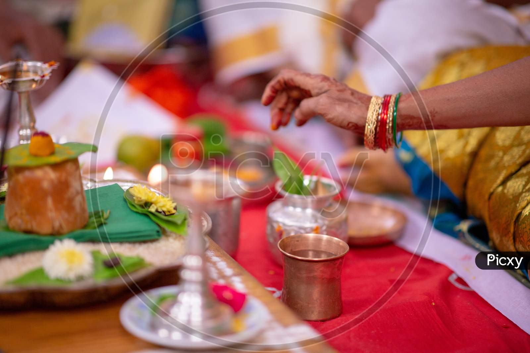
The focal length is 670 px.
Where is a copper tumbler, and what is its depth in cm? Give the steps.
Position in the image: (312, 275)
Edge pixels: (309, 234), (317, 321)
Apparent size = √((317 - 309)² + (321 - 234)²) = 87 px
Real size ≈ 8.9 cm
Distance = focal length × real size / apparent size = 670 × 8.9 / 87 = 68.5 cm
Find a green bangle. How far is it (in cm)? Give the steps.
Position in the image: (396, 122)
Edge pixels: (397, 94), (397, 148)
Apparent size = 148 - 94 = 54 px
Real size ≈ 6.3 cm
Distance = focal length × real size / apparent size = 670 × 6.3 / 54 = 78.2 cm
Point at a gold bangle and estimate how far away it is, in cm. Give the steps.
Position in the image: (372, 121)
Edge pixels: (368, 149), (376, 96)
Apparent size = √((376 - 368)² + (149 - 96)²) = 54 px
Real size ≈ 6.1 cm
Distance = focal length × real size / apparent size = 670 × 6.1 / 54 = 75.7 cm
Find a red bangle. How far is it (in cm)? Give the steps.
Position in the image: (383, 123)
Edge pixels: (381, 149), (387, 94)
Apparent size = √((387 - 381)² + (149 - 94)²) = 55 px
Real size ≈ 6.2 cm
Distance = focal length × real size / apparent size = 670 × 6.2 / 55 = 75.5 cm
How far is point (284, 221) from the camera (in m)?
0.78
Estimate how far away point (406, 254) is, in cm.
87.3
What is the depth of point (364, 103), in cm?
76.7
